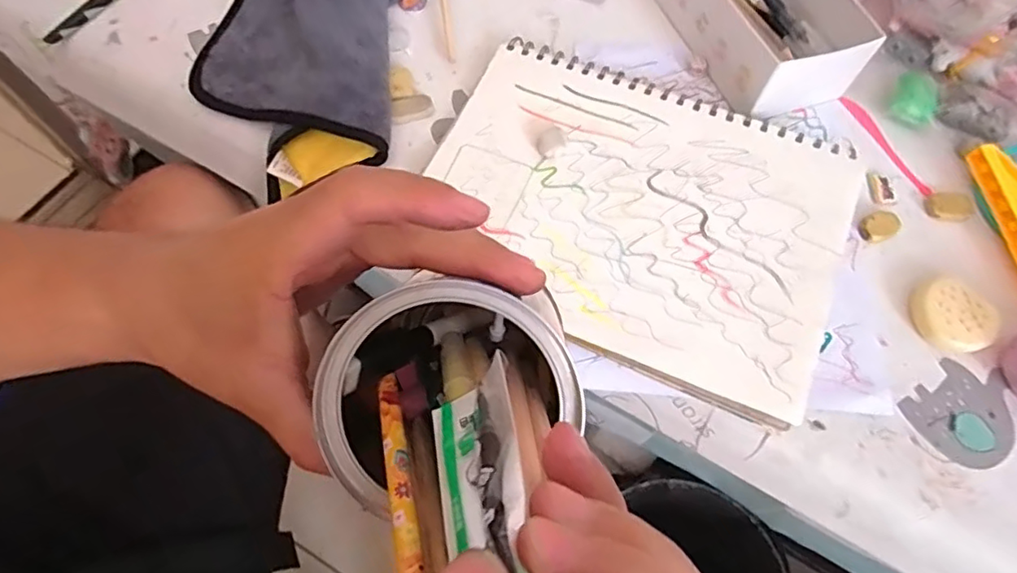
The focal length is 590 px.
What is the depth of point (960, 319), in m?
0.379
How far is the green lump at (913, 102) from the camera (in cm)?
45.4
